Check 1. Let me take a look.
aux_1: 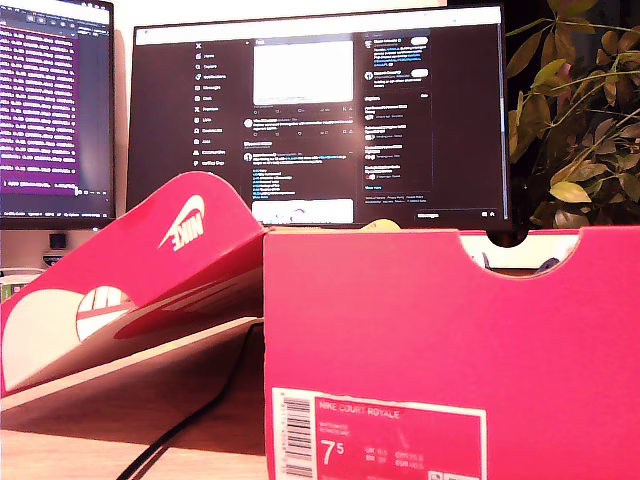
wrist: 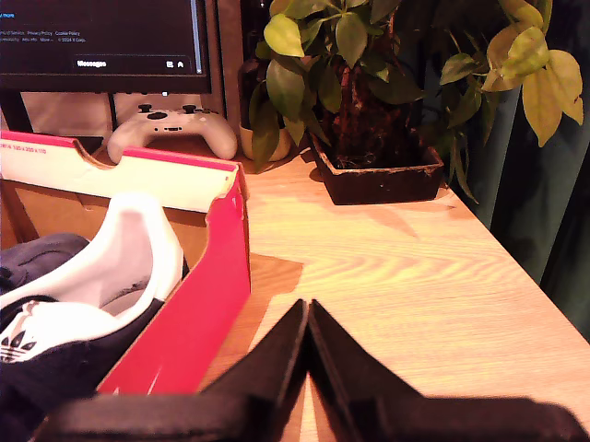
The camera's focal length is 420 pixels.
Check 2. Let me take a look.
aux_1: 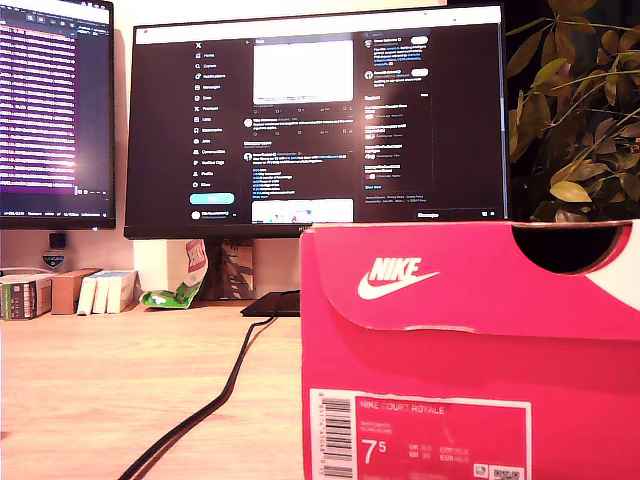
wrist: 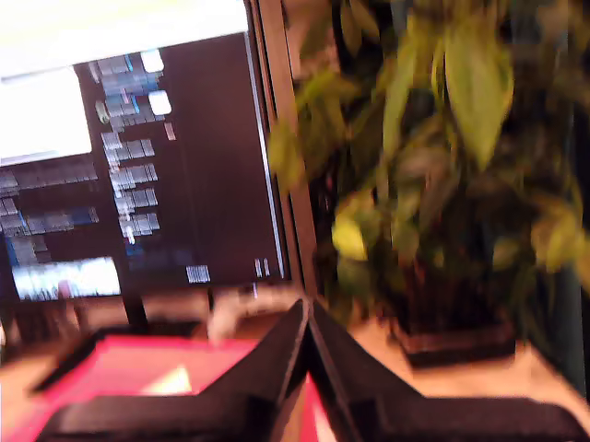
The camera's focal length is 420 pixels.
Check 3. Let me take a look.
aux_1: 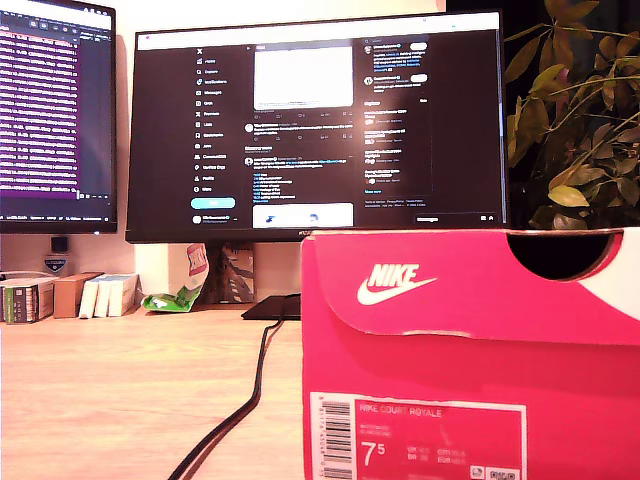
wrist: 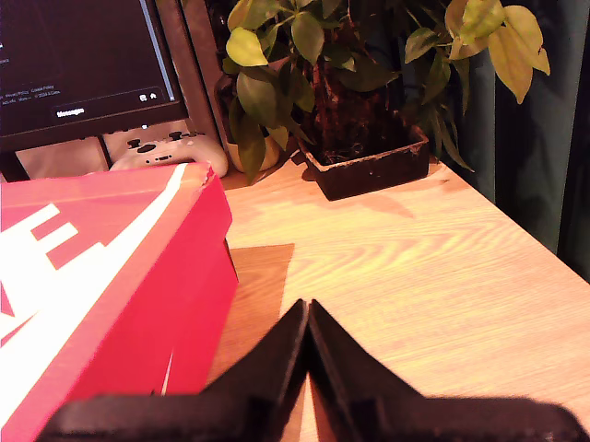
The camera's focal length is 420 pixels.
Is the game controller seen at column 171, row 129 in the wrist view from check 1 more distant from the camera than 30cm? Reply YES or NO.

YES.

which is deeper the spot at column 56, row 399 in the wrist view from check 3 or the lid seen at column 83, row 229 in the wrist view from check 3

The lid seen at column 83, row 229 in the wrist view from check 3.

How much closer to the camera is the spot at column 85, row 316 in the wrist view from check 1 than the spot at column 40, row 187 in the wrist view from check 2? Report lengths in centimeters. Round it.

33cm.

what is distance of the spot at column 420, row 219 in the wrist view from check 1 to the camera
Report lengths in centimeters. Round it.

42cm.

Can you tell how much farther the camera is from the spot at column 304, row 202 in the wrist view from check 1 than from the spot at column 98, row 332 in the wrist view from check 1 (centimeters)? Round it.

27cm.

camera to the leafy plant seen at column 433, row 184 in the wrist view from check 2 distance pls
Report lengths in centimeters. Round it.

41cm.

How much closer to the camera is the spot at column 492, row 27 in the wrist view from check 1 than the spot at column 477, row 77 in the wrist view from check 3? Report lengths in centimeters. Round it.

15cm.

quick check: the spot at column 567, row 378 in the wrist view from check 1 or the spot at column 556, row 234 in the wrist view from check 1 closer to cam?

The spot at column 567, row 378 in the wrist view from check 1.

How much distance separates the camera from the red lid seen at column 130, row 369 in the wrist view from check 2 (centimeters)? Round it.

36cm.

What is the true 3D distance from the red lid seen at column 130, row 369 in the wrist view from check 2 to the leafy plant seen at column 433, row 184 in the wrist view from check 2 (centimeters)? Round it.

32cm.

